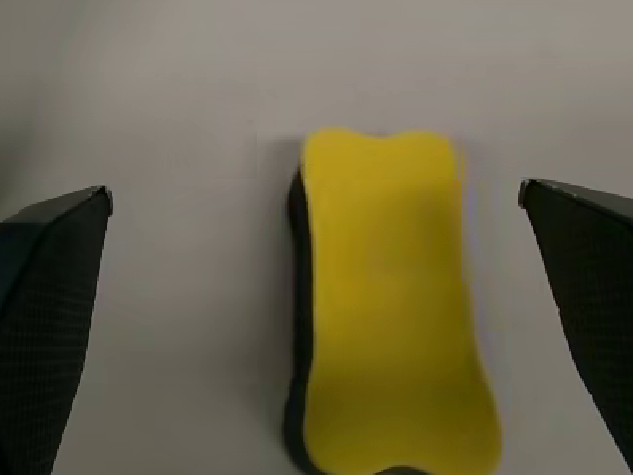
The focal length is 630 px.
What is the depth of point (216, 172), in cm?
16.0
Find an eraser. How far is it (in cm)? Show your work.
Position in the image: (396, 302)
Edge pixels: (392, 474), (399, 133)
Apparent span = sqrt((399 - 392)^2 + (474 - 133)^2) = 341 px
Real span: about 7.1 cm
Distance = focal length * real span / apparent span = 630 * 7.1 / 341 = 13.1 cm
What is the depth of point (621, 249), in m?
0.076
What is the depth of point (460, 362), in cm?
12.5
